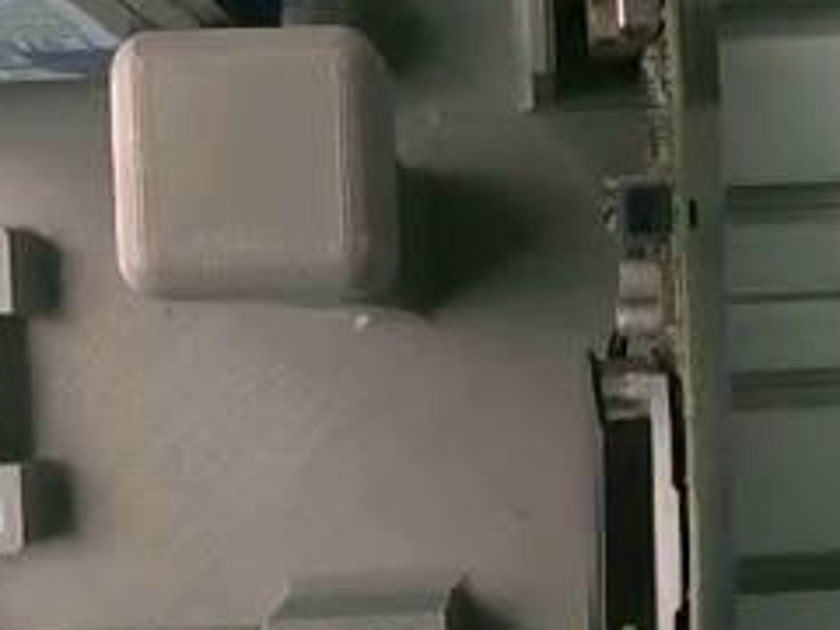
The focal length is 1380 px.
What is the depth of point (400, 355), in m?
0.29
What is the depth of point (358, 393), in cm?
28.9
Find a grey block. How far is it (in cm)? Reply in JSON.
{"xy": [257, 180], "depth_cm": 14.8}
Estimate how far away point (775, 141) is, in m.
0.30
